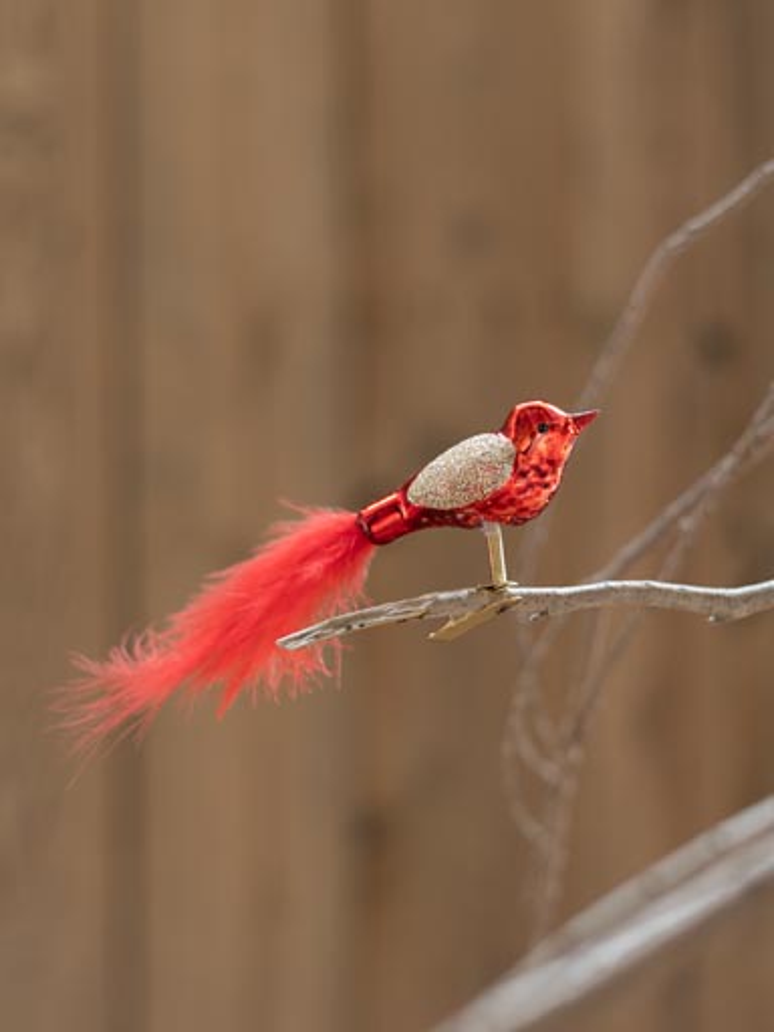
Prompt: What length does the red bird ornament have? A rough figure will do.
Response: 0.15 m

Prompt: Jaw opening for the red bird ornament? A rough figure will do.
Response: 0.04 m

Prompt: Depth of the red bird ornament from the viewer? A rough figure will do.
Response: 0.62 m

